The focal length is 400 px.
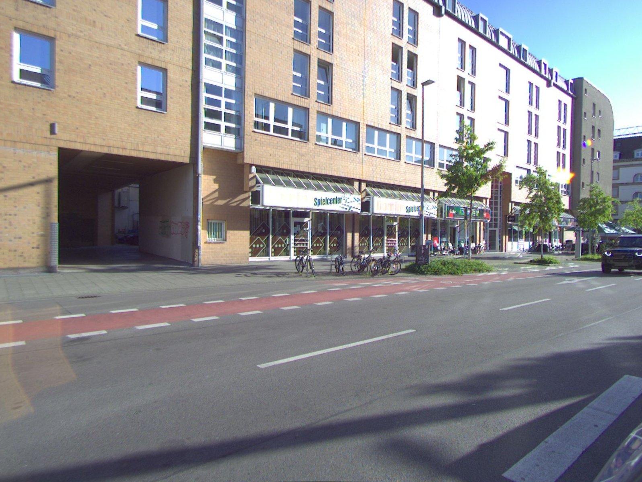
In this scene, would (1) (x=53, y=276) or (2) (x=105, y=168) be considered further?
(2) (x=105, y=168)

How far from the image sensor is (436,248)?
30578 millimetres

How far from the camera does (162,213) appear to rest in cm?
2046

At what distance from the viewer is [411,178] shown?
26.9 meters

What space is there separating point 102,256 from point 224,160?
7.48 m

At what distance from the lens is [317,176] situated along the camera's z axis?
24098mm

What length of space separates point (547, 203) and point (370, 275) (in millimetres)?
17156

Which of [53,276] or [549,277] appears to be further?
[549,277]

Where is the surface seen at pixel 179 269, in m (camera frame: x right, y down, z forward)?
(-5.61, 1.09, 15.78)

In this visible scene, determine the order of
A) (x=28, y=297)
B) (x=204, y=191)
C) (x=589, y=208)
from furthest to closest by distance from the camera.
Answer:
(x=589, y=208)
(x=204, y=191)
(x=28, y=297)

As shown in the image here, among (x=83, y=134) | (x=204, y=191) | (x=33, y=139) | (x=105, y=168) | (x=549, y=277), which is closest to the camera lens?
(x=33, y=139)

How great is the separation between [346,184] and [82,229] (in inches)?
782

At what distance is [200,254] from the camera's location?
18.0 meters

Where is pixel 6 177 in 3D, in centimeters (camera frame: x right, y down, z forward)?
(-1040, -201, 1319)

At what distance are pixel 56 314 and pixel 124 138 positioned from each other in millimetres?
9593

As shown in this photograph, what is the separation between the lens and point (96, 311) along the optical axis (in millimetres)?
8172

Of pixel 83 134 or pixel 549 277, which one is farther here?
pixel 549 277

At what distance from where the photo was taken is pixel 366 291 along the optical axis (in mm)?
11347

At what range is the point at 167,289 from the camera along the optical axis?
11.8 m

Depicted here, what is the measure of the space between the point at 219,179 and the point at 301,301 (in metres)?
10.9

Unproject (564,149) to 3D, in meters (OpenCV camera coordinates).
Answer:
(27.27, -9.83, 44.34)

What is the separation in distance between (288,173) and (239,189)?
4.25m

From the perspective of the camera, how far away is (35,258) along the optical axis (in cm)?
1378
